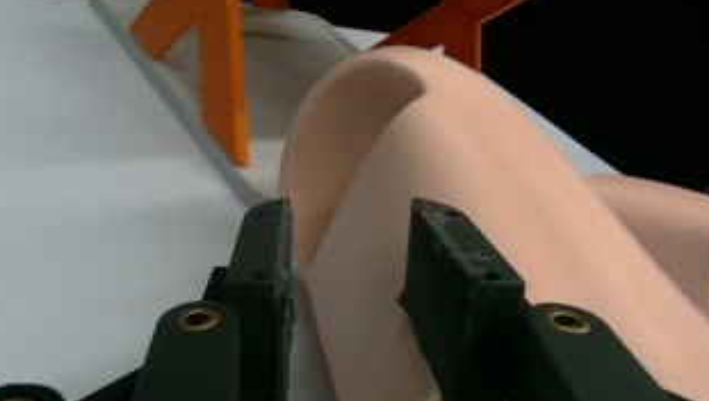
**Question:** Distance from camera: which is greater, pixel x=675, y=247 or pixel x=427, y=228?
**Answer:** Pixel x=675, y=247

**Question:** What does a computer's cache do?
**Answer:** A cache keeps recently or often used data close at hand so that it can be fetched faster.

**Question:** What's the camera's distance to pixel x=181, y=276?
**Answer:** Around 19.5 cm

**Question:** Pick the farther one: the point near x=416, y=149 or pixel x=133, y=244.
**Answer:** Pixel x=133, y=244

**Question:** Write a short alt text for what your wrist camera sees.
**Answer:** A dark two-fingered gripper reaches toward a smooth, curved pale pink object on a white surface, with orange pieces behind it.

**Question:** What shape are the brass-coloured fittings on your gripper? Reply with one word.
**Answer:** Round

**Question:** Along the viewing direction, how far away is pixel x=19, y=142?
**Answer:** Around 21.2 cm

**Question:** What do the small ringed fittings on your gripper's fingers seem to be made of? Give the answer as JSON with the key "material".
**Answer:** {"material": "metal"}

